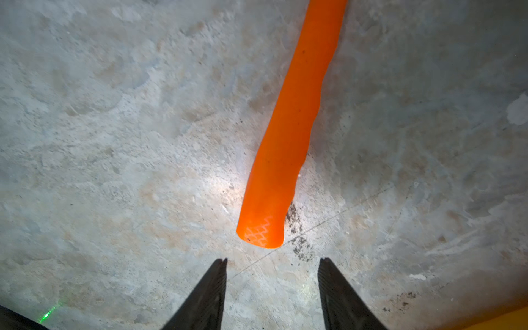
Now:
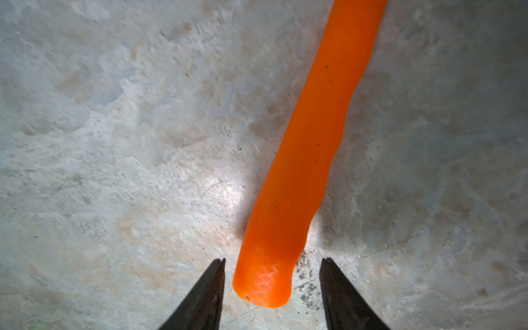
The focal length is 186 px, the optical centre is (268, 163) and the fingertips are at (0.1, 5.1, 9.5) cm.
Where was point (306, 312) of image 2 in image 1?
[298, 264]
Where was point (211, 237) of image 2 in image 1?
[218, 198]
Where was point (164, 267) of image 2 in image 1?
[179, 228]
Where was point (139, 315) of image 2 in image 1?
[157, 273]
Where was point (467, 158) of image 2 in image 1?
[419, 123]
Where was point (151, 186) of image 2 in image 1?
[169, 156]
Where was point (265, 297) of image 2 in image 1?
[262, 238]
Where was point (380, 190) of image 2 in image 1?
[353, 152]
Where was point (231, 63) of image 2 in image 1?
[234, 53]
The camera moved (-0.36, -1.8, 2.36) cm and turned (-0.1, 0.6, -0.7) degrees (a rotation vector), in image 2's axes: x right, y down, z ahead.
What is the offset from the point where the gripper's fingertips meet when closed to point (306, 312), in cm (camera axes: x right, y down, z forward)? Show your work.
Same point in image 1: (298, 264)
Lens distortion: small
With the camera's turn undone = (298, 264) rotated by (0.1, -0.6, 0.7) degrees = (295, 264)
Disparity in y = 264 - 312 = -48 px
Pixels from centre = 264 - 163 = 101 px
Depth = (focal length * move down - pixels from centre * move ahead) / disparity = (186 * (-1.8) - 101 * 2.36) / (-48) = (-334.8 - 238.36) / (-48) = -573.16 / (-48) = 11.9 cm
Right of the camera ≈ 2.4 cm
Down from the camera ≈ 9.0 cm
Offset = (right, down, depth) - fingertips = (2.4, 9.0, 11.9) - (0.1, 5.1, 9.5) = (2.3, 3.9, 2.4) cm
If I closed now, would that point be between the fingertips? no
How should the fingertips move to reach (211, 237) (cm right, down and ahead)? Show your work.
Same point in image 1: (218, 198)
Lens distortion: small
With the camera's turn undone = (218, 198) rotated by (0.1, -0.6, 0.7) degrees = (215, 197)
Disparity in y = 197 - 237 = -40 px
Pixels from centre = 197 - 163 = 34 px
Depth = (focal length * move down - pixels from centre * move ahead) / disparity = (186 * (-1.8) - 34 * 2.36) / (-40) = (-334.8 - 80.24) / (-40) = -415.04 / (-40) = 10.4 cm
Right of the camera ≈ -3.2 cm
Down from the camera ≈ 3.9 cm
Offset = (right, down, depth) - fingertips = (-3.2, 3.9, 10.4) - (0.1, 5.1, 9.5) = (-3.3, -1.2, 0.9) cm
If I closed now, would that point be between the fingertips? maybe
